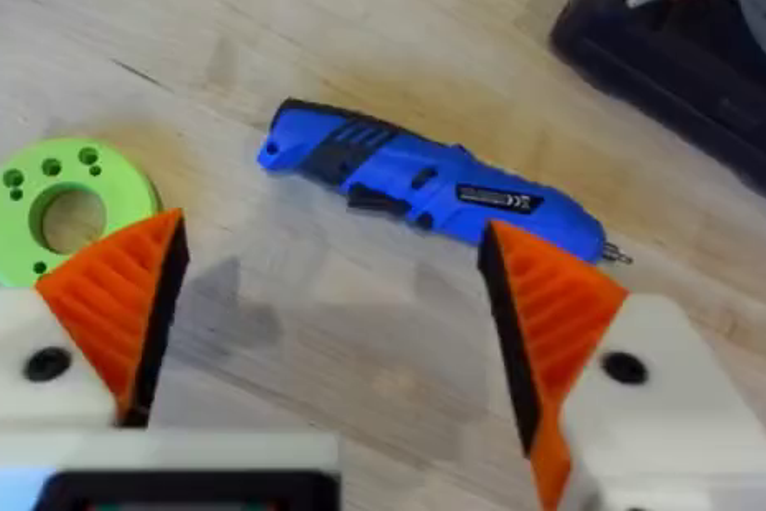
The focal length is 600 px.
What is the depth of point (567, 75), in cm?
41.0
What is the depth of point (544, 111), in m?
0.401
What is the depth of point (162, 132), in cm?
35.3
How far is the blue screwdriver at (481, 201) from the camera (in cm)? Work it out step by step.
Real size ≈ 20.1 cm
Edge pixels: (269, 131), (606, 243)
Apparent size = √((606 − 269)² + (243 − 131)²) = 355 px
Depth = focal length × real size ÷ apparent size = 600 × 20.1 ÷ 355 = 34.0 cm
